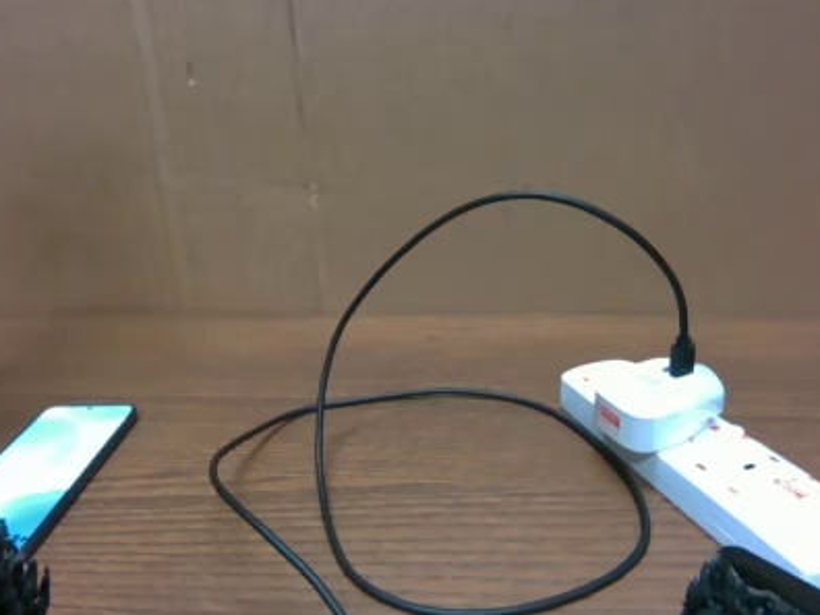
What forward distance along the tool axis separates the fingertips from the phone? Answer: About 10.4 inches.
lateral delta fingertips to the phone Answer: 8.8 inches left.
